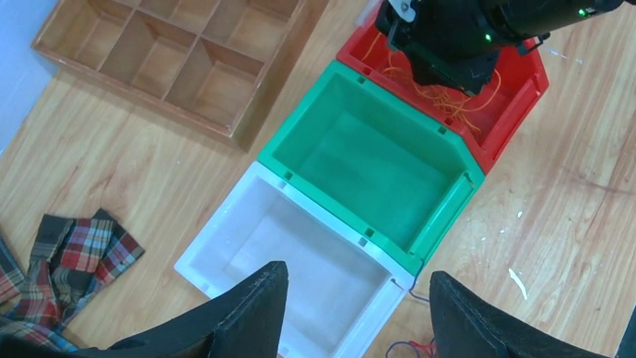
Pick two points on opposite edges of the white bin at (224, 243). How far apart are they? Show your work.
Physical size ≈ 18.3 cm
Opposite edges: (214, 214), (374, 335)
Size in the image = √((374 − 214)² + (335 − 214)²) = 201 px
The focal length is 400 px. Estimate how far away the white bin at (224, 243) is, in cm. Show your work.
Depth = focal length × physical size ÷ size in the image = 400 × 18.3 ÷ 201 = 36.4 cm
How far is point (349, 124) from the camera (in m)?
0.441
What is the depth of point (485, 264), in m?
0.408
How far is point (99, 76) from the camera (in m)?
0.423
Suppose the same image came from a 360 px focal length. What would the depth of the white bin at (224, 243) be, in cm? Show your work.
Depth = focal length × physical size ÷ size in the image = 360 × 18.3 ÷ 201 = 32.8 cm
